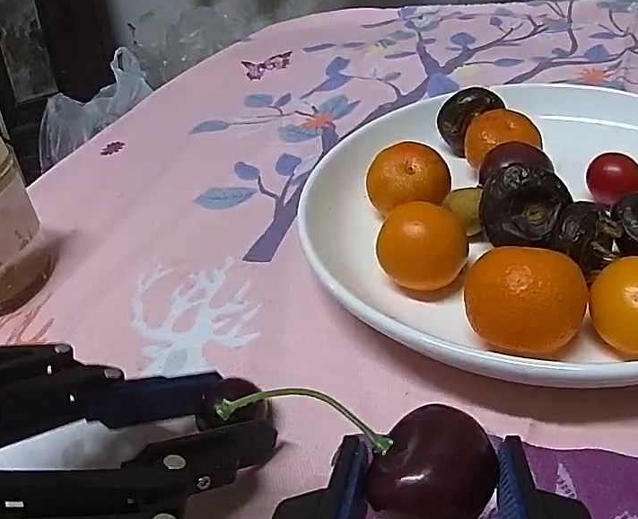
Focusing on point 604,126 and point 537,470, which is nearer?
point 537,470

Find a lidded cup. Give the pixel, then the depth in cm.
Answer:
[0, 224], 32.3 cm

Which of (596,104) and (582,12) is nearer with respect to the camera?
(596,104)

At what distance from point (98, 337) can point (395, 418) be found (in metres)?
0.179

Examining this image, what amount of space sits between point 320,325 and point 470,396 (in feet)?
0.257

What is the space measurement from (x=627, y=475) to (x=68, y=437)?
0.239 meters

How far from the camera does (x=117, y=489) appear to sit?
0.139 metres

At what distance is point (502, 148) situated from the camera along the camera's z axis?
256mm

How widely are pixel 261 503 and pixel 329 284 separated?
0.282 feet

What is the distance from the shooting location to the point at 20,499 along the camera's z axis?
4.95 inches

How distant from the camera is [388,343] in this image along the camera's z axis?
0.227 meters

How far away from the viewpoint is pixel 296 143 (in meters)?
0.415

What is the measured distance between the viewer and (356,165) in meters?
0.314

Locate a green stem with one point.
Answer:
(297, 392)

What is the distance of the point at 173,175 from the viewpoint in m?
0.427

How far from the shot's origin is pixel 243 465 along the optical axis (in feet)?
0.603

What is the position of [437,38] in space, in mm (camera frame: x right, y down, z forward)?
(116, -237, 545)

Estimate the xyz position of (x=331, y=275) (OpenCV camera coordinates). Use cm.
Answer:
(0.5, 0.6, 22.0)

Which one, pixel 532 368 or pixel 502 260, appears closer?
pixel 532 368
